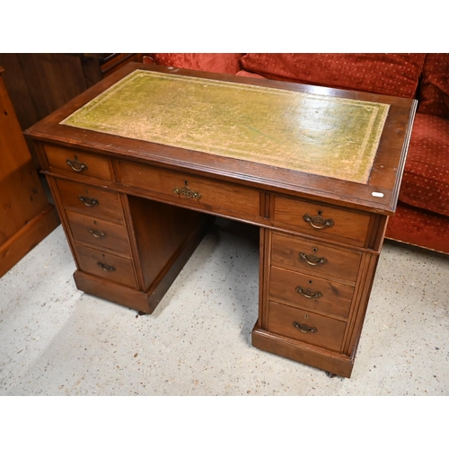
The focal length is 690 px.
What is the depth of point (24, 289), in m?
2.71
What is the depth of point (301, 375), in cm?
236.3
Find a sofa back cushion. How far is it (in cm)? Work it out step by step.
Location: (342, 69)
Edges: (242, 64), (419, 74)
Size in the image = √((419 - 242)² + (74 - 64)²) = 177 px
True size ≈ 75.4 cm
Depth = focal length × true size / size in the image = 690 × 75.4 / 177 = 293.9 cm
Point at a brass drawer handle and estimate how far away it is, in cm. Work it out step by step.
Location: (318, 221)
Edges: (303, 218), (333, 224)
Size in the image = √((333 - 303)² + (224 - 218)²) = 31 px
True size ≈ 9.0 cm
Depth = focal length × true size / size in the image = 690 × 9.0 / 31 = 200.3 cm
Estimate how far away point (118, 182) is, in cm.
223.8
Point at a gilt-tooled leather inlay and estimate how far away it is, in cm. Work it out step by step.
Location: (242, 121)
Edges: (66, 118), (376, 140)
Size in the image = √((376 - 66)² + (140 - 118)²) = 311 px
True size ≈ 99.8 cm
Depth = focal length × true size / size in the image = 690 × 99.8 / 311 = 221.4 cm
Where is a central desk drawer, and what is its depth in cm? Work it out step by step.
Location: (191, 189)
Edges: (118, 171), (259, 205)
Size in the image = √((259 - 118)² + (205 - 171)²) = 145 px
True size ≈ 44.9 cm
Depth = focal length × true size / size in the image = 690 × 44.9 / 145 = 213.7 cm
